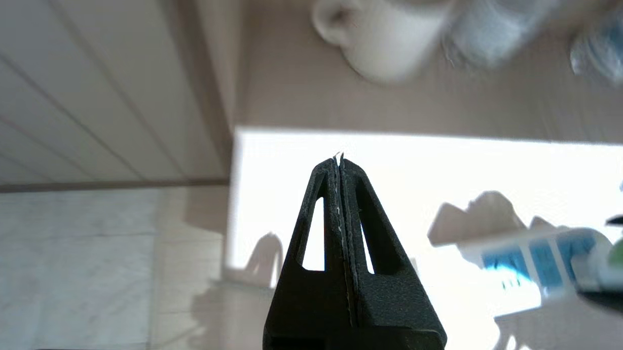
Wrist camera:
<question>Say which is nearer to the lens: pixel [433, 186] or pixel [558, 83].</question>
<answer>pixel [433, 186]</answer>
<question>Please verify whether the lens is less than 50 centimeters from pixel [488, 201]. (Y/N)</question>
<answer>Y.</answer>
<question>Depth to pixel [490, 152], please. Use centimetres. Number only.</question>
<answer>36.8</answer>
